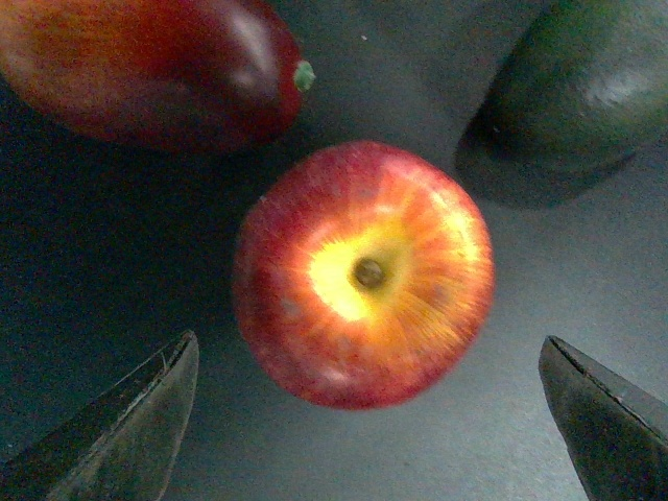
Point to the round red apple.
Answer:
(364, 275)

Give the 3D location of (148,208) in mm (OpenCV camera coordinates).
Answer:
(-80, -20, 179)

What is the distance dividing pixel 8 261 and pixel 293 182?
151mm

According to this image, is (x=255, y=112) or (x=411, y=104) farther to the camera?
(x=411, y=104)

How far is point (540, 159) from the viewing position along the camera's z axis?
14.2cm

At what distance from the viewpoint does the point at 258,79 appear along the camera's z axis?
12.9 centimetres

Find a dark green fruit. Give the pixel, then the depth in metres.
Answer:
(585, 82), 0.119 metres

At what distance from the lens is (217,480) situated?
0.169 metres

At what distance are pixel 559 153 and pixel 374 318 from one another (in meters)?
0.086

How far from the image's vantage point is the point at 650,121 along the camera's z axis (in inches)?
4.80

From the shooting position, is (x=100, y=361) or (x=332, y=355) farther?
(x=100, y=361)

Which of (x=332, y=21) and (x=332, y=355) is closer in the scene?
(x=332, y=355)

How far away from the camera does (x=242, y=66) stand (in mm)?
125

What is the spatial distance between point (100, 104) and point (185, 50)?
0.102ft

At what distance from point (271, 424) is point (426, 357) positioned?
0.312 feet

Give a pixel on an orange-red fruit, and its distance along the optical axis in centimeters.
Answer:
(156, 62), 11.5 centimeters

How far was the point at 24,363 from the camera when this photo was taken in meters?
0.176

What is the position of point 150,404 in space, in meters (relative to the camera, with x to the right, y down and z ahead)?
(-0.034, 0.028, 0.077)

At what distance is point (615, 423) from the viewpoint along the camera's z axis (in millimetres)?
76

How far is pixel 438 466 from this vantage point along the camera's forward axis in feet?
0.543
